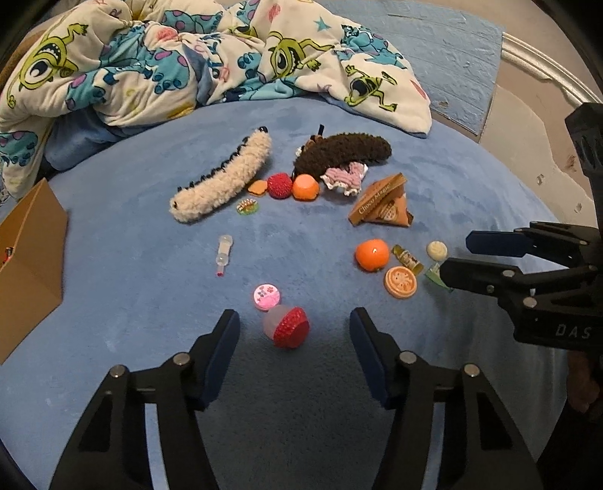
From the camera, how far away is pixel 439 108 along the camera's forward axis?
51.0 cm

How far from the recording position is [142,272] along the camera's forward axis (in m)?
0.163

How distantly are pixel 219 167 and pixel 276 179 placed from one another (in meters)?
0.057

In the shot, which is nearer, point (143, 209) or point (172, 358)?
point (172, 358)

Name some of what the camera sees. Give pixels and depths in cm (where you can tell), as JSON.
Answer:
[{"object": "cream plush", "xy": [222, 177], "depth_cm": 19.7}, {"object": "blue bed cover", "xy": [151, 226], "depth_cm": 19.7}, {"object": "open cardboard box", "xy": [26, 264]}, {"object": "small clear vial", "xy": [222, 253]}, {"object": "brown plush", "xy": [339, 151], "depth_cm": 21.8}, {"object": "rumpled monster-print blanket", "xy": [189, 57]}]

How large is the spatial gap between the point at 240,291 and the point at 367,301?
86mm

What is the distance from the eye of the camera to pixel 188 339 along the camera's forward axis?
5.18 inches

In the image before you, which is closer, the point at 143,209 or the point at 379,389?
the point at 379,389

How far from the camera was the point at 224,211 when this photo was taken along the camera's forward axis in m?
0.205

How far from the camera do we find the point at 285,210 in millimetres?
205

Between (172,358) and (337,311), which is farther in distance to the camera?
(337,311)

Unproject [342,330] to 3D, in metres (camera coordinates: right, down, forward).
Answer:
(0.029, 0.048, 0.137)

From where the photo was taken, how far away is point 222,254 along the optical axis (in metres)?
0.167

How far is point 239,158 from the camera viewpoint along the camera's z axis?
20.7cm

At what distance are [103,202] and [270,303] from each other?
0.282 metres

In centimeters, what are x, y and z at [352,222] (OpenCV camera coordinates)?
(4.9, -2.6, 19.4)

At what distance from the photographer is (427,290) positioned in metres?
0.151

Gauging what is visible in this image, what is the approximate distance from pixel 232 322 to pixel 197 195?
4.97 inches
